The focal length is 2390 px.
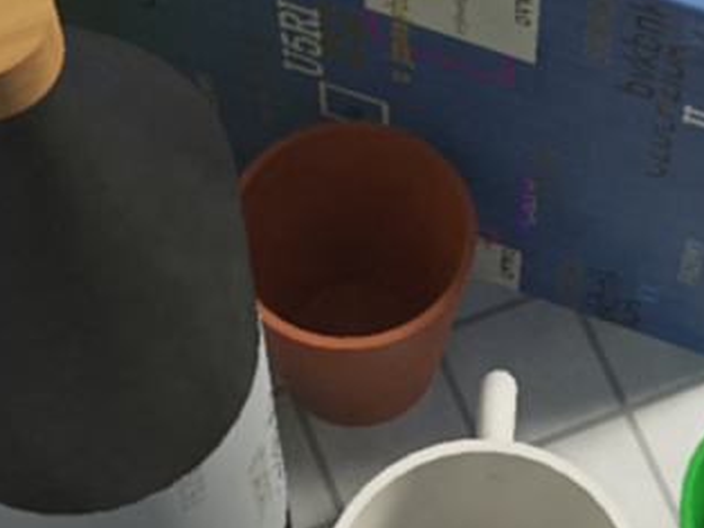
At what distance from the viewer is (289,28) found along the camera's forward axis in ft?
2.209

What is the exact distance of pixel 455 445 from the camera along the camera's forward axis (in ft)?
2.057

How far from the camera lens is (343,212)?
0.734 m

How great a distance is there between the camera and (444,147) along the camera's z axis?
2.297 ft

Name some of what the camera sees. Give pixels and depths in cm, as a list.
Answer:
- cup (356, 266): 75.9 cm

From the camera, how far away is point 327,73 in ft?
2.257
